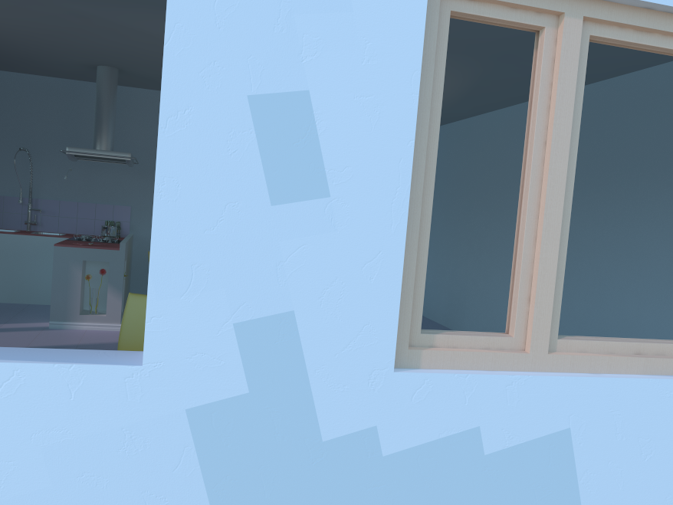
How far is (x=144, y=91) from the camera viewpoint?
7965mm

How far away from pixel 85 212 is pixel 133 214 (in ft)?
1.75

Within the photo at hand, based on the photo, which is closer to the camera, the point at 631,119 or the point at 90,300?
the point at 631,119

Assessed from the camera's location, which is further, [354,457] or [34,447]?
[354,457]

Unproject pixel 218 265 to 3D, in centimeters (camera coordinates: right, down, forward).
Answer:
(-34, 4, 196)

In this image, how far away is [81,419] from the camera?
1.90m

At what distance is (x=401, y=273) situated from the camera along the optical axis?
2.11 m

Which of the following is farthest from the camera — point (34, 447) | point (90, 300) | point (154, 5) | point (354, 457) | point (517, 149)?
point (517, 149)

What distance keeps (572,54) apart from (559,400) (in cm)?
115

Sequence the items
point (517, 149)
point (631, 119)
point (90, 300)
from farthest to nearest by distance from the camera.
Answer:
point (517, 149) > point (90, 300) > point (631, 119)

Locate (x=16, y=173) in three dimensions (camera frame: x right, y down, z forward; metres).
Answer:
(-3.49, -0.86, 7.44)

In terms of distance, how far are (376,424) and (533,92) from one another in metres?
1.21

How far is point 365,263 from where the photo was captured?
6.81ft

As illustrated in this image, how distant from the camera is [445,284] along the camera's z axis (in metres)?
8.27

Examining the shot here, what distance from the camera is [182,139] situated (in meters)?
1.91

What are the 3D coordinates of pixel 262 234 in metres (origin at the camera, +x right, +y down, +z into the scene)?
(-0.22, -0.05, 1.99)

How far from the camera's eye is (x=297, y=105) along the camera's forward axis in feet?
6.53

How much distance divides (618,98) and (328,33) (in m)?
4.11

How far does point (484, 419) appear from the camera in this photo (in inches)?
87.2

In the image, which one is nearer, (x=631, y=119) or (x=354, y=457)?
(x=354, y=457)

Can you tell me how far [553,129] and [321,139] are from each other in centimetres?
81

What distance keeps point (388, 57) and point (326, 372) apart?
97cm

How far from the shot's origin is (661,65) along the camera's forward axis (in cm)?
497
